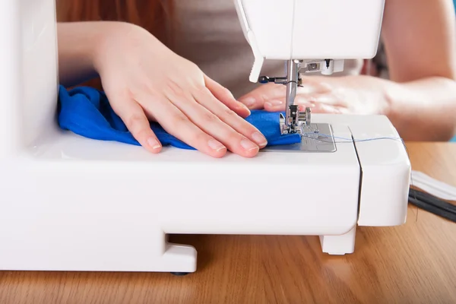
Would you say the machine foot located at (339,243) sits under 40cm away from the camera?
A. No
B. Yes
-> A. No
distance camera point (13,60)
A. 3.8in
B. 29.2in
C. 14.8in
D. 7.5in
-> B. 29.2in
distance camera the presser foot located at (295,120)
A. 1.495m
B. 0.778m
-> B. 0.778m
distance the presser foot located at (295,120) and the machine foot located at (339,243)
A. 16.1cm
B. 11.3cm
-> B. 11.3cm
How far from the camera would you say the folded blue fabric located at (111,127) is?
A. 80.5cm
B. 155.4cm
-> A. 80.5cm
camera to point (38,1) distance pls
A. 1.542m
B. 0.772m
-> B. 0.772m
